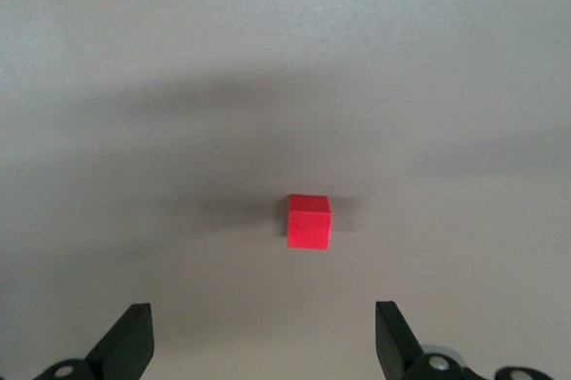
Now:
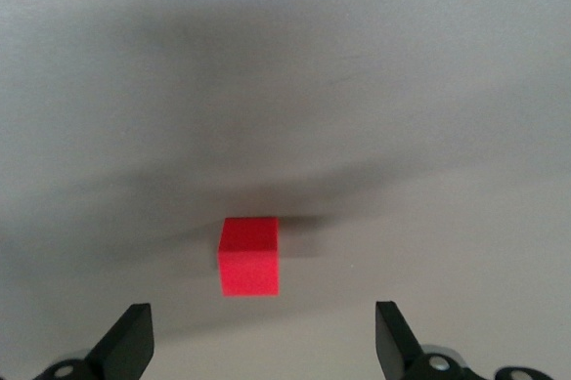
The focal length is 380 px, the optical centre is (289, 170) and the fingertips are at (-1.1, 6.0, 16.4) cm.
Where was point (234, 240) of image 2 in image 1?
[298, 204]
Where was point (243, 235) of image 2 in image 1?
[305, 203]
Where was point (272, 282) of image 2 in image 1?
[324, 239]
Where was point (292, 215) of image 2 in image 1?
[340, 196]
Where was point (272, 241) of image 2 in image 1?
[326, 208]
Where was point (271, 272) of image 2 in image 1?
[325, 230]
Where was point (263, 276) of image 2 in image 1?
[318, 233]
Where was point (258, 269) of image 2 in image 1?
[315, 227]
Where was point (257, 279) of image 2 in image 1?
[314, 235]
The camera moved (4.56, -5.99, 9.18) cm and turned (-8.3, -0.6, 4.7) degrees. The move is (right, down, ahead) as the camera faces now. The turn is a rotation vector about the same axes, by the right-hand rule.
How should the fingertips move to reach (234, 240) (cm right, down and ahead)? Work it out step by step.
Same point in image 1: (298, 204)
Lens distortion: small
With the camera's turn undone = (298, 204) rotated by (8.3, 0.6, -4.7) degrees = (302, 148)
Shift in y = 148 - 240 = -92 px
Pixels from centre = 148 - 170 = -22 px
Depth = (focal length * move down - pixels from centre * move ahead) / shift = (380 * (-5.99) - (-22) * 9.18) / (-92) = (-2276.2 - (-201.96)) / (-92) = -2074.24 / (-92) = 22.5 cm
Right of the camera = (x - centre x) * depth / focal length = (234 - 289) * 22.5 / 380 = -3.3 cm
Down from the camera = (y - centre y) * depth / focal length = (240 - 170) * 22.5 / 380 = 4.1 cm
From the fingertips = (right, down, depth) - fingertips = (-3.3, 4.1, 22.5) - (-1.1, 6.0, 16.4) = (-2.2, -1.9, 6.1) cm
If I closed now, would that point be between the fingertips? no
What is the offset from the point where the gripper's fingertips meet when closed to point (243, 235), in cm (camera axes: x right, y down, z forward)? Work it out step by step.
Same point in image 1: (305, 203)
Lens distortion: small
With the camera's turn undone = (305, 203) rotated by (8.3, 0.6, -4.7) degrees = (309, 146)
Shift in y = 146 - 235 = -89 px
Pixels from centre = 146 - 170 = -24 px
Depth = (focal length * move down - pixels from centre * move ahead) / shift = (380 * (-5.99) - (-24) * 9.18) / (-89) = (-2276.2 - (-220.32)) / (-89) = -2055.88 / (-89) = 23.1 cm
Right of the camera = (x - centre x) * depth / focal length = (243 - 289) * 23.1 / 380 = -2.8 cm
Down from the camera = (y - centre y) * depth / focal length = (235 - 170) * 23.1 / 380 = 4.0 cm
From the fingertips = (right, down, depth) - fingertips = (-2.8, 4.0, 23.1) - (-1.1, 6.0, 16.4) = (-1.7, -2.0, 6.7) cm
If I closed now, would that point be between the fingertips? no
